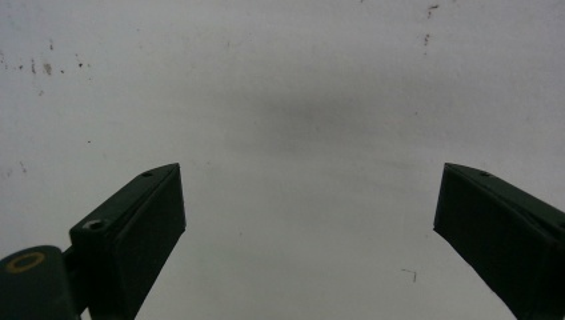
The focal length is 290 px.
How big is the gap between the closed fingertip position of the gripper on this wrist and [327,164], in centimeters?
2.7

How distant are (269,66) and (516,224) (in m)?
0.106

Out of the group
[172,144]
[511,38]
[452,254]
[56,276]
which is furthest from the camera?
[172,144]

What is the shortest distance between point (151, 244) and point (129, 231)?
1.2 cm

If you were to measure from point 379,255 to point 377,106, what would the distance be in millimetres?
71

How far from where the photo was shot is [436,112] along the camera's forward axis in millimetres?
120

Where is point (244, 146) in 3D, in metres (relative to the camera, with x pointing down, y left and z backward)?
(-0.007, 0.018, -0.143)

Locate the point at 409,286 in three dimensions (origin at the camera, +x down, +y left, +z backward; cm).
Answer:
(6.1, -6.2, -13.9)

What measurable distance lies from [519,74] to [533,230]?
79 mm

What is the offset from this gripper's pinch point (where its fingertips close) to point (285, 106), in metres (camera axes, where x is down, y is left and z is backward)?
(-0.031, 0.007, -0.022)

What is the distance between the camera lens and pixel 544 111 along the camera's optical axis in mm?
111

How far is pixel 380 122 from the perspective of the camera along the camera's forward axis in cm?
12.6

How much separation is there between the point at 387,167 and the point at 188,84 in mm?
103

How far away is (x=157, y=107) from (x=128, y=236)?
0.335 ft

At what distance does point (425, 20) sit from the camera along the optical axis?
11.4 cm

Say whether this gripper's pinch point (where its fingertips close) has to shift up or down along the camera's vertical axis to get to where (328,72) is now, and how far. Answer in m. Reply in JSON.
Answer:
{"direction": "up", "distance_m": 0.045}

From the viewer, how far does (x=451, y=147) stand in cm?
12.2

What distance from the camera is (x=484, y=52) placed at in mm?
111

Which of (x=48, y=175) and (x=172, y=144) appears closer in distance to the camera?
(x=172, y=144)

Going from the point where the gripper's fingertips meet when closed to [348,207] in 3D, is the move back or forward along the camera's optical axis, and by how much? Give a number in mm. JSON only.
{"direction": "forward", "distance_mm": 25}

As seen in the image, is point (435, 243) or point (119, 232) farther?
point (435, 243)

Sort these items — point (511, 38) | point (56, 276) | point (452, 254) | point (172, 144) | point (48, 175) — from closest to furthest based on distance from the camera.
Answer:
1. point (56, 276)
2. point (511, 38)
3. point (452, 254)
4. point (172, 144)
5. point (48, 175)

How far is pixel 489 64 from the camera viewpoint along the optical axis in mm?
112

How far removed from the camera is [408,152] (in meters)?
0.126

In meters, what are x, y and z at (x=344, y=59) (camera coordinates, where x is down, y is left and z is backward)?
(-0.043, -0.027, -0.124)

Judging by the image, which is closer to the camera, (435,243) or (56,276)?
(56,276)

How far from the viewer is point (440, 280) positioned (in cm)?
13.5
